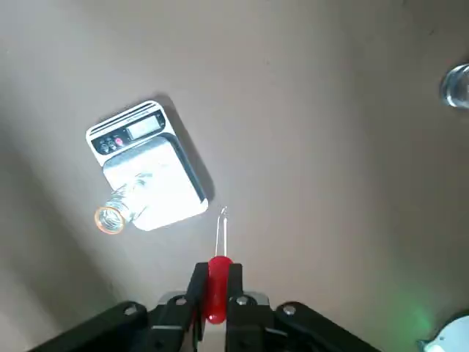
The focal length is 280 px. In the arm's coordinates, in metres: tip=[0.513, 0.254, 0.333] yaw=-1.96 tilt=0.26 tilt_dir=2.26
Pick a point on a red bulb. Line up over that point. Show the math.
Red bulb: pixel (216, 298)
Going straight down, the gripper lands at: (255, 143)
Error right in the image ≈ 0.003 m
Error up in the image ≈ 0.010 m (as if seen from straight overhead; perspective puts the point's pixel below the landing spot)
Image right, in the arm's axes = (cos(yaw), sin(yaw)) = (cos(-1.96), sin(-1.96)) = (-0.379, -0.925)
Image up, in the arm's axes = (-sin(yaw), cos(yaw)) = (0.925, -0.379)
Move = error right × image right + error up × image up = 0.003 × (-0.379, -0.925) + 0.010 × (0.925, -0.379) = (0.008, -0.007) m
Goal = tip + move = (0.513, 0.254) + (0.008, -0.007) = (0.521, 0.247) m
Length of the move = √(0.008² + (-0.007)²) = 0.011 m
Already lined up (within 0.02 m)? 0.011 < 0.02, so yes
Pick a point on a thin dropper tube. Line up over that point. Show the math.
Thin dropper tube: pixel (220, 235)
Going straight down, the gripper lands at: (255, 143)
Error right in the image ≈ -0.062 m
Error up in the image ≈ -0.177 m
Image right, in the arm's axes = (cos(yaw), sin(yaw)) = (cos(-1.96), sin(-1.96)) = (-0.379, -0.925)
Image up, in the arm's axes = (-sin(yaw), cos(yaw)) = (0.925, -0.379)
Move = error right × image right + error up × image up = -0.062 × (-0.379, -0.925) + (-0.177) × (0.925, -0.379) = (-0.140, 0.124) m
Goal = tip + move = (0.513, 0.254) + (-0.140, 0.124) = (0.373, 0.378) m
Length of the move = √((-0.140)² + 0.124²) = 0.187 m
Already lined up (within 0.02 m)? 0.187 ≥ 0.02, so no
